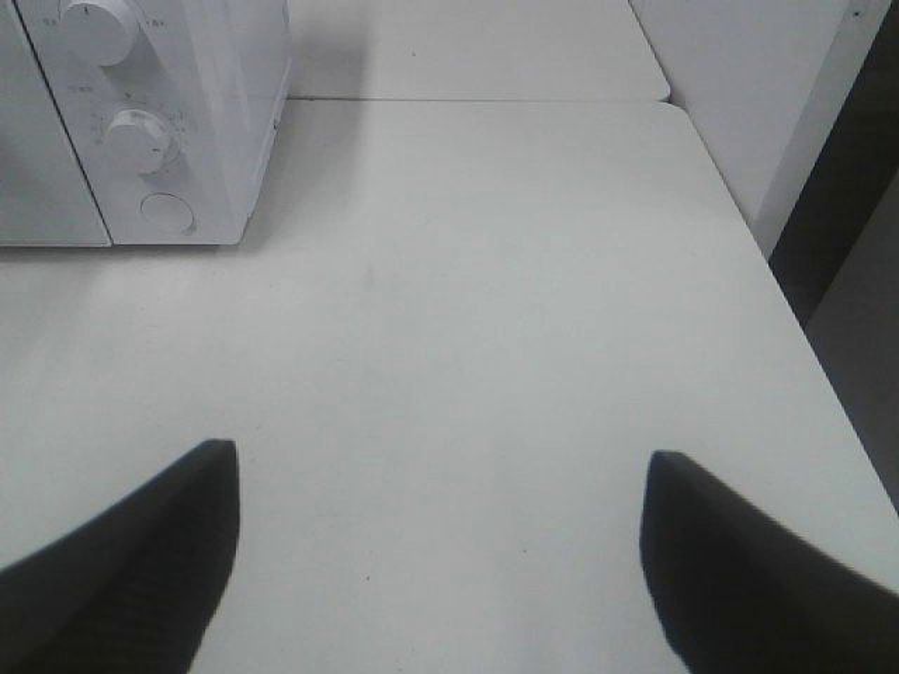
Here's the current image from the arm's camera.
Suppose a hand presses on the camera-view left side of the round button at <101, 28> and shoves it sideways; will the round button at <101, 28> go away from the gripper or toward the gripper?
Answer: toward the gripper
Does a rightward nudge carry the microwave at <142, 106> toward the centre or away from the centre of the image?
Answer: toward the centre
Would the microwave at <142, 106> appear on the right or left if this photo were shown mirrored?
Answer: right
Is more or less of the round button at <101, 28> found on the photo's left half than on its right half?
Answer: more
